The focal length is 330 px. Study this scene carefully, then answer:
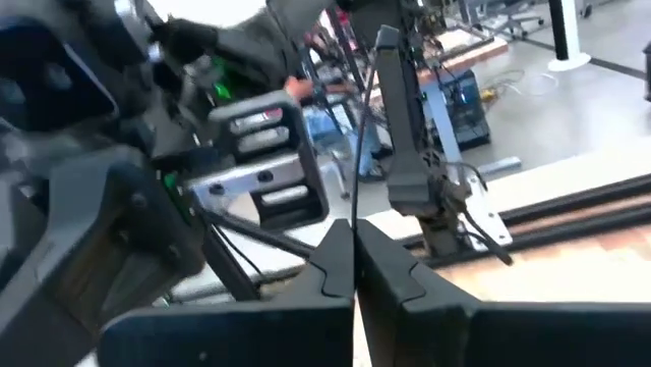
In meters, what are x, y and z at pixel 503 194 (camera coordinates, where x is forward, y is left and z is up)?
(0.570, -0.311, -0.023)

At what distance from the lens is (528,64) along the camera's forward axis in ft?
10.680

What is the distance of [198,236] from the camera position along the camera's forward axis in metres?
0.137

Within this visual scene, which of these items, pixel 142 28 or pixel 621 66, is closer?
pixel 142 28

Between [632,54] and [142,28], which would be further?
[632,54]

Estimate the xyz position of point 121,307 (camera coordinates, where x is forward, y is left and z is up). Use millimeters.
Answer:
(110, 68, -42)

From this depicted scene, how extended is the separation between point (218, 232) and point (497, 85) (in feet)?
11.139

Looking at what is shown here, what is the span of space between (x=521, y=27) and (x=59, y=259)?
4719 mm

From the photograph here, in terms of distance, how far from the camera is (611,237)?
1.364 feet

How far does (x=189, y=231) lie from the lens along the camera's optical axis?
0.133m

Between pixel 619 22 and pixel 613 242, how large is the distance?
4.000 meters

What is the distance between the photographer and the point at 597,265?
0.393 meters

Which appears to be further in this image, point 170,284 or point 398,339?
point 170,284

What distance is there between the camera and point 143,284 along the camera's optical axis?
0.119 m

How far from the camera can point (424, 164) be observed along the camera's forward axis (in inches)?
17.03

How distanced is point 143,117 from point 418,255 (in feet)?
1.530

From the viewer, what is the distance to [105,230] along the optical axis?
11.0cm
